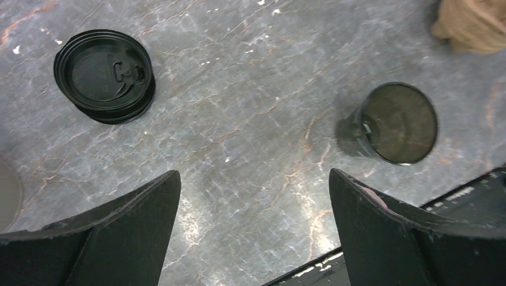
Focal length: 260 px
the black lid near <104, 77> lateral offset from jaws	left 16 centimetres
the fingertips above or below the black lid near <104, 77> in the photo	below
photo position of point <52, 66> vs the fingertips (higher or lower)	higher
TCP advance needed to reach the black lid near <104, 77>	15 centimetres
